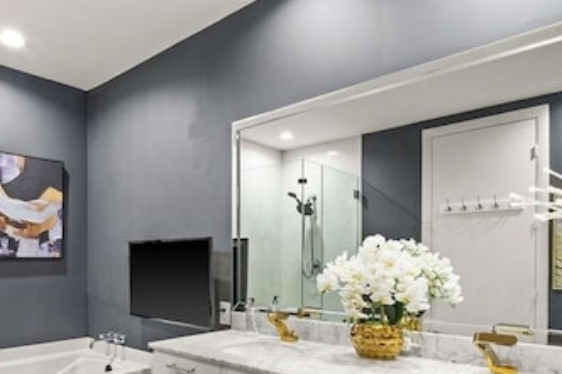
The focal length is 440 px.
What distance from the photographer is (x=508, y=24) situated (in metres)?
1.87

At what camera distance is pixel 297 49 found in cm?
251

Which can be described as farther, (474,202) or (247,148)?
(247,148)

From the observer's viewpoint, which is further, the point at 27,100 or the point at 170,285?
the point at 27,100

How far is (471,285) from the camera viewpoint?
177 centimetres

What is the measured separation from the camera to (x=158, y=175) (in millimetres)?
3185

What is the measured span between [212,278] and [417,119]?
1.44m

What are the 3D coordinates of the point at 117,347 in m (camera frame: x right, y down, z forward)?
(-1.28, 1.26, 3.17)

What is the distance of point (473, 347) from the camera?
172cm

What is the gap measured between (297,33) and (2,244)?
2581mm

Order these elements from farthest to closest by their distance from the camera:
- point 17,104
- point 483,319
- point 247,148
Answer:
point 17,104
point 247,148
point 483,319

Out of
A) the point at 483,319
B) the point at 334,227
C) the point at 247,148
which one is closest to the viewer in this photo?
the point at 483,319

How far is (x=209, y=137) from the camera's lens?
289 cm

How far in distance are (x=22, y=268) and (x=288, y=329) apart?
232 centimetres

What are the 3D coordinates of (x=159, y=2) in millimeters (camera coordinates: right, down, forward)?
(-732, -1067, 2716)

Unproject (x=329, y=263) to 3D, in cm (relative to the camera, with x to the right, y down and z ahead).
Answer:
(23, 39, 219)

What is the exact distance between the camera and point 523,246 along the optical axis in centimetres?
169

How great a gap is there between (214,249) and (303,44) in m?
1.28

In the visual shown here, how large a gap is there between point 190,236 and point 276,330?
96cm

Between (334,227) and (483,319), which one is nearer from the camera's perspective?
(483,319)

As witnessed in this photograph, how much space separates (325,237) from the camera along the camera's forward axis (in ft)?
7.40

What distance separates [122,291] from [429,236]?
245cm

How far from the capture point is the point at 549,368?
1.54 m
